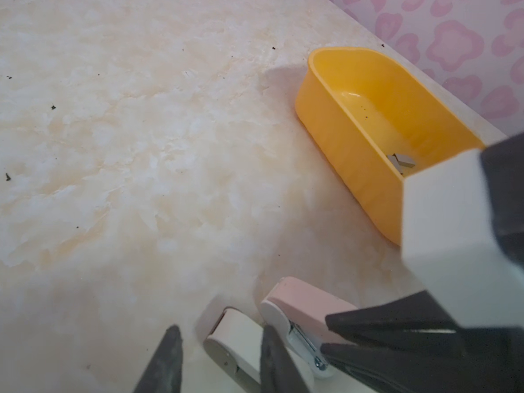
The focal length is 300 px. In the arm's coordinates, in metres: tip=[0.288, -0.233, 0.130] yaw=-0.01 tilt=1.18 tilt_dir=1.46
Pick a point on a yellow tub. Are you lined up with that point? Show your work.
Yellow tub: at (368, 112)
Where the gripper would land if lowered vertically: (166, 391)
Offset right in the picture ~ 0.254 m
Offset up in the picture ~ 0.314 m
Picture right, in the arm's axes = (cos(yaw), sin(yaw)) = (cos(-0.01), sin(-0.01)) = (1.000, -0.010)
Picture up, in the arm's axes = (-sin(yaw), cos(yaw)) = (0.010, 1.000)
Move = offset right * picture right + offset up * picture up = 0.254 * (1.000, -0.010) + 0.314 * (0.010, 1.000) = (0.257, 0.311) m
Goal = tip + move = (0.288, -0.233) + (0.257, 0.311) = (0.545, 0.078) m
Length of the move = sqrt(0.257**2 + 0.311**2) = 0.403 m
Lined up (within 0.02 m)? 0.403 >= 0.02, so no
